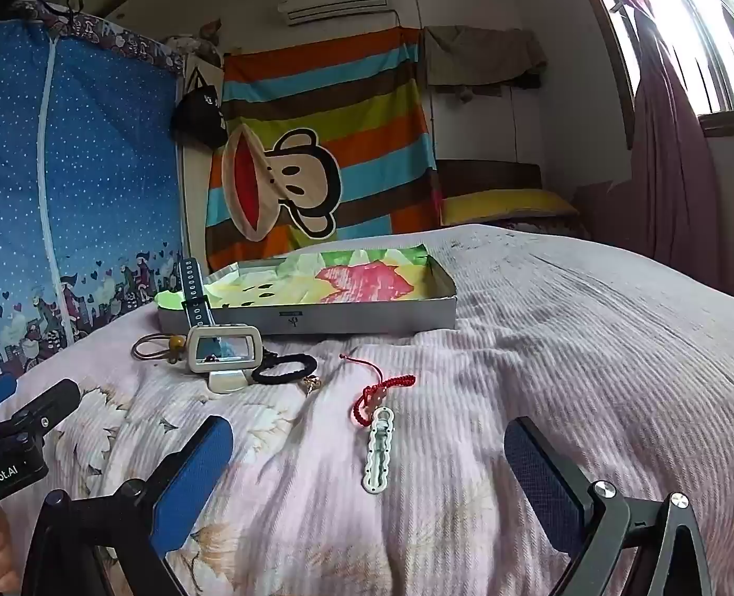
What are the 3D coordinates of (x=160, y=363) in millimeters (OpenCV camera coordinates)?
(-190, 56, 247)

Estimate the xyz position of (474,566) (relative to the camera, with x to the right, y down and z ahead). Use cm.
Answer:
(4.8, 11.7, 9.9)

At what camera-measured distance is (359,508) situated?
0.448 feet

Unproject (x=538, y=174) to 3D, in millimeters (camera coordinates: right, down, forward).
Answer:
(1049, -781, 1680)

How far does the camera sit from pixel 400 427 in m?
0.186

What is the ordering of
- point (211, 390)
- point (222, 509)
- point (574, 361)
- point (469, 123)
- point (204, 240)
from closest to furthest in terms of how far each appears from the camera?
point (222, 509) < point (574, 361) < point (211, 390) < point (204, 240) < point (469, 123)

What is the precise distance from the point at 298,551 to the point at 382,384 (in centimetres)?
13.4

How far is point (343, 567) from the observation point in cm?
10.5

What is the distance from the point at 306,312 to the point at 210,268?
146.0 cm

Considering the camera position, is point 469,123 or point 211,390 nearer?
point 211,390

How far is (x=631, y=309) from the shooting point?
0.716ft

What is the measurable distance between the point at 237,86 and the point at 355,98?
2.399 ft

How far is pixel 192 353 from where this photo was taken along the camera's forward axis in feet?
0.697

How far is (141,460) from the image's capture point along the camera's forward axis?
0.459ft

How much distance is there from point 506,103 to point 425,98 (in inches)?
20.36

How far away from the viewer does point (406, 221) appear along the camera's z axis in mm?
1618

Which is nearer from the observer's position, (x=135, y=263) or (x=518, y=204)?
(x=135, y=263)

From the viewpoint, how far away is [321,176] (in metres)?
1.691

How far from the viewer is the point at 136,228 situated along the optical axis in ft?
3.118

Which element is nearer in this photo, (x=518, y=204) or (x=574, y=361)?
(x=574, y=361)

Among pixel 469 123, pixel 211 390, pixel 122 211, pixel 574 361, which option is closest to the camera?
pixel 574 361

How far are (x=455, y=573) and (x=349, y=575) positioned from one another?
4.7 centimetres

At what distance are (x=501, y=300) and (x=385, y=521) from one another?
0.266 m
